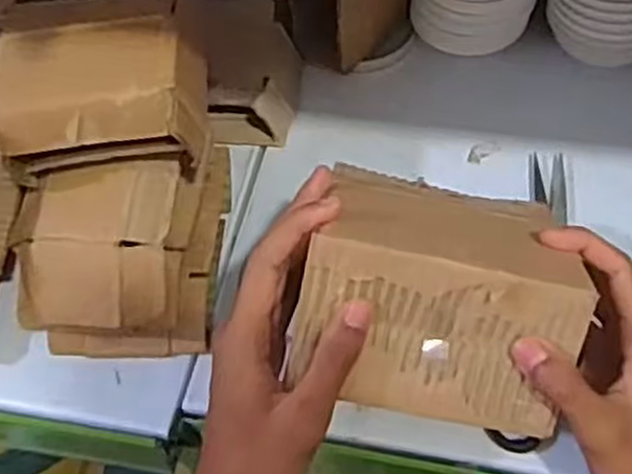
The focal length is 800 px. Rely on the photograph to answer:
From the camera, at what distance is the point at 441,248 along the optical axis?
36.6 cm

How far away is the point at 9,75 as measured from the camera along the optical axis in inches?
17.18

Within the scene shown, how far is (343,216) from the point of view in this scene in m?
0.385

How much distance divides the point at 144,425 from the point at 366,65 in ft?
0.978

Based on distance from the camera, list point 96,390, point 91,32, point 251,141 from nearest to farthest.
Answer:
point 91,32, point 96,390, point 251,141

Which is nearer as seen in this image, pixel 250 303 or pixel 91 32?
pixel 250 303

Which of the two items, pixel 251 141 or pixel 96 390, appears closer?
pixel 96 390

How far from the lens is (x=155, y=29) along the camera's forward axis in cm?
43.4

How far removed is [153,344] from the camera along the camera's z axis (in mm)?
507

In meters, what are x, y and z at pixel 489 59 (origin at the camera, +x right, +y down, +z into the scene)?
(0.131, -0.134, 0.592)

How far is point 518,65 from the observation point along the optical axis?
0.589 metres

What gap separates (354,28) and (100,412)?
299 millimetres

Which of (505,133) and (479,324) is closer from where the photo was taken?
(479,324)

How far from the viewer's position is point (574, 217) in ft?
1.693

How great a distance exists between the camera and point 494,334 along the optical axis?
0.374 meters

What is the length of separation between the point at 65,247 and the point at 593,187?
13.22 inches

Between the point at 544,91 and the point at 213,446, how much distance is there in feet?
1.160

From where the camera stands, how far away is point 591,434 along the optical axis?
1.180ft

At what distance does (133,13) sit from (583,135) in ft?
1.052

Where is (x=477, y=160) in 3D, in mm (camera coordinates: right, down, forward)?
(112, -53, 548)

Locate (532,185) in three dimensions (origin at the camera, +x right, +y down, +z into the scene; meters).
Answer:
(0.145, -0.034, 0.528)

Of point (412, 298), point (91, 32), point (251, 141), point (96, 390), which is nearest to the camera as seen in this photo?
point (412, 298)

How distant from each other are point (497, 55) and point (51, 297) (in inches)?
13.97
